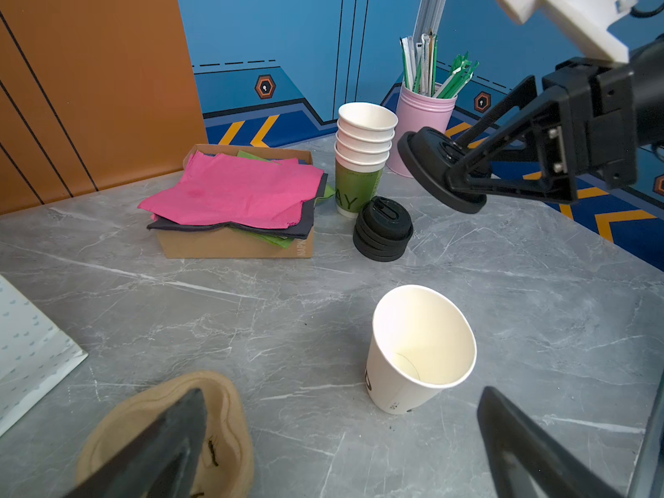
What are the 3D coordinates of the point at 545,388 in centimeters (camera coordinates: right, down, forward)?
(25.5, 15.5, 32.5)

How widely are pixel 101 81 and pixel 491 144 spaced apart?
546mm

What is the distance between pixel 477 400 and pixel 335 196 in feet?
1.226

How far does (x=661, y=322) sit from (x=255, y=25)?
80.8 centimetres

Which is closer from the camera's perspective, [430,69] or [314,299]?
[314,299]

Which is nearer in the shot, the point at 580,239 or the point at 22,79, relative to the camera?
the point at 22,79

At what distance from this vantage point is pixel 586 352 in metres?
0.361

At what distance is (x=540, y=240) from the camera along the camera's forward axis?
0.507 meters

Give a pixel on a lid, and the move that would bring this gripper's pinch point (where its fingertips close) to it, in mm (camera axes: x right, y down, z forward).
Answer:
[429, 168], offset (74, -109, 122)

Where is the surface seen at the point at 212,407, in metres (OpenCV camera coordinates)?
(-0.102, 0.127, 0.247)

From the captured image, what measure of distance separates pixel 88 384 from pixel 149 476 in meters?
0.304

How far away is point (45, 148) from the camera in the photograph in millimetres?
440

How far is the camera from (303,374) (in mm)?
314

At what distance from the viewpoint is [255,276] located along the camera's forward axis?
0.395 metres

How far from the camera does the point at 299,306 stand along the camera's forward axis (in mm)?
369

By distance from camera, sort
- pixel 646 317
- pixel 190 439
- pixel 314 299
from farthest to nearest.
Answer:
pixel 646 317 > pixel 314 299 > pixel 190 439

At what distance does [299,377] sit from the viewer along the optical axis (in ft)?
1.019

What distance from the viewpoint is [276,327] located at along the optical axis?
347 millimetres
